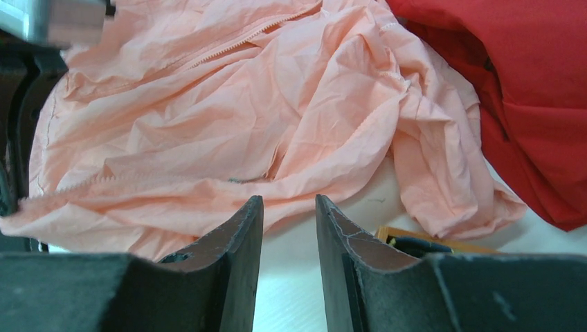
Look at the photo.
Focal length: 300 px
- lateral correction for the fabric near (510, 43): Right
- the fabric near (510, 43) forward separation from the jaw tips along the approach axis: 0.124 meters
- lateral correction for the paler pink garment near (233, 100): Left
- the paler pink garment forward offset from the fingertips along the approach axis: 0.183 meters
